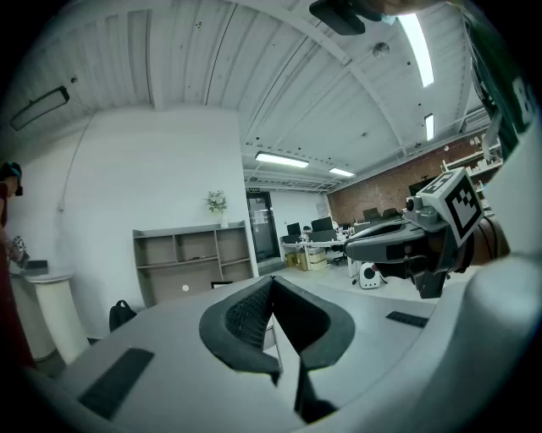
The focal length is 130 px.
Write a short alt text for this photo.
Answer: A wide-angle view from a robot's gripper over a pale table in an office with a white wall, a low shelf and a brick wall at the back.
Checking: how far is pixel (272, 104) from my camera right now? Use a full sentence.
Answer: As far as I can tell, pixel (272, 104) is 158.0 cm from the camera.
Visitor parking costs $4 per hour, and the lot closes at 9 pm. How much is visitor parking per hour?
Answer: Visitor parking costs $4 per hour.
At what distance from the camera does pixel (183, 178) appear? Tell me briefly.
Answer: Pixel (183, 178) is at a depth of 103.6 cm.
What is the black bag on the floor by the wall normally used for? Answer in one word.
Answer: Carrying
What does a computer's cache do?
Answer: A cache keeps frequently used data close at hand so the computer can get to it faster.
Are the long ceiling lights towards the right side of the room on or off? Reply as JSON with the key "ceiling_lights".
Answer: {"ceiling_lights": "on"}
